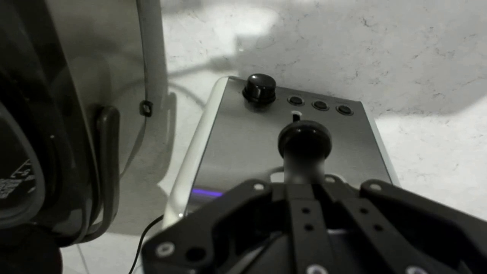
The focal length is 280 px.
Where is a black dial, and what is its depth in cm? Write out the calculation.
Pixel: (261, 89)
Opposite edges: (246, 84), (275, 94)
Span in the image = sqrt((275 - 246)**2 + (94 - 84)**2) = 31 px
Actual span ~ 2.6 cm
Depth = focal length * actual span / span in the image = 280 * 2.6 / 31 = 23.5 cm
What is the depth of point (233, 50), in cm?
27.1
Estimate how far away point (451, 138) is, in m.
0.314
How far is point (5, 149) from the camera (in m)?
0.264
